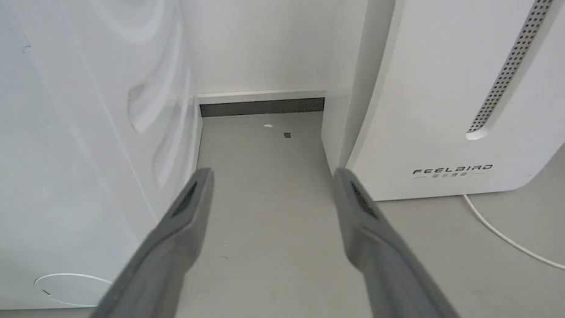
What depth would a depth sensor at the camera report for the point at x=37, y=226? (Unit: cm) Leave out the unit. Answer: 28.6
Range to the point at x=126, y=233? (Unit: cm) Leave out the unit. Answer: 30.9
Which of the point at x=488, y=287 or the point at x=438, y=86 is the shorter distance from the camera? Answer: point at x=438, y=86
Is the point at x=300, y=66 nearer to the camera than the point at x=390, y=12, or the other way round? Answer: point at x=390, y=12
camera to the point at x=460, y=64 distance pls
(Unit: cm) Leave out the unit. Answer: 38.9
